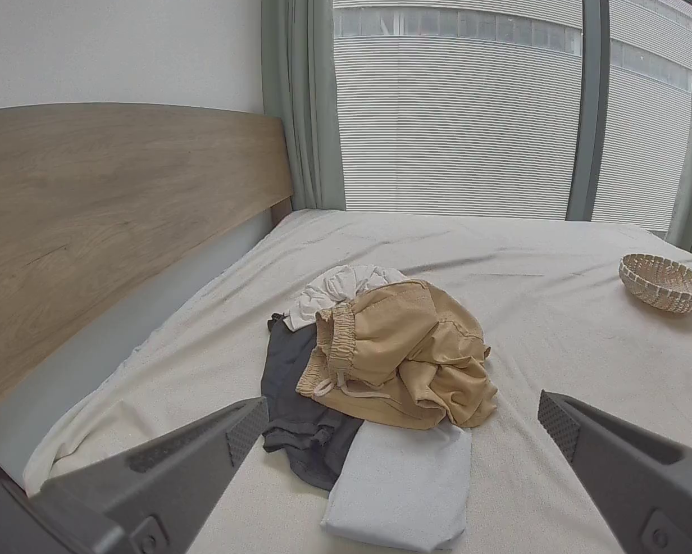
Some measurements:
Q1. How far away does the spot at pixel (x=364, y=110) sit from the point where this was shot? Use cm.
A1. It's roughly 134.6 centimetres from the lens.

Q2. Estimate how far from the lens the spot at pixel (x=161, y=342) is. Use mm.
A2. Depth: 546 millimetres.

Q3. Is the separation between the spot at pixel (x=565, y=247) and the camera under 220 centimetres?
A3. Yes.

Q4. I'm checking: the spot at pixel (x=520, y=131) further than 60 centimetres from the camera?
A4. Yes.

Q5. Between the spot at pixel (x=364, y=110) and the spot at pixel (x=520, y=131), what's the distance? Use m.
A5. Looks like 0.839 metres.

